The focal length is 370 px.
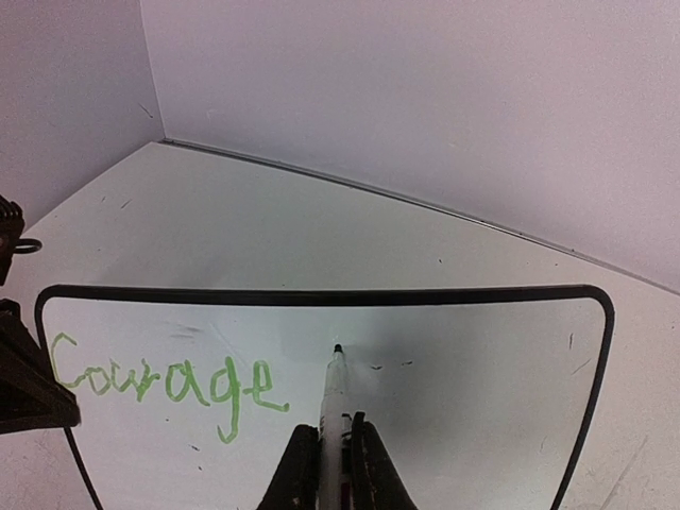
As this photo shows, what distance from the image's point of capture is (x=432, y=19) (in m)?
0.384

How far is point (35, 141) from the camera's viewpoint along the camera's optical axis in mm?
471

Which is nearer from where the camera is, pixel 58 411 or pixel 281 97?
pixel 58 411

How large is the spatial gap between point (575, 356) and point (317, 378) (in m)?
0.121

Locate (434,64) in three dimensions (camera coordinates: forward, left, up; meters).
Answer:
(0.423, -0.135, 0.250)

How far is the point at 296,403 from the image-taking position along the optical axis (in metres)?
0.148

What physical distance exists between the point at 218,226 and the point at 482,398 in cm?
42.2

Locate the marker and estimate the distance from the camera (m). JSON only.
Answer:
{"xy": [335, 394], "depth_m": 0.110}

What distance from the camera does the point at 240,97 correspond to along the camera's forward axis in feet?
1.958

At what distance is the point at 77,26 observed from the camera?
0.450 meters

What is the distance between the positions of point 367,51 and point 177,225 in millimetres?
363

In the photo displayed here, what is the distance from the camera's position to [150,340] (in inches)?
5.66

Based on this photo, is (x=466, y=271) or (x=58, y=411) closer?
(x=58, y=411)

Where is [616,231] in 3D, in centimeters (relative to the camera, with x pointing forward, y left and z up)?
(42.5, -42.0, 3.5)

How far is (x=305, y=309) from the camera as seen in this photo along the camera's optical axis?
0.140m

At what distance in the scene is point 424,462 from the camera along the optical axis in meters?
0.152

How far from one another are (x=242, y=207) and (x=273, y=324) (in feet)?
1.338

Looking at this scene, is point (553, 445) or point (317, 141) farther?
point (317, 141)
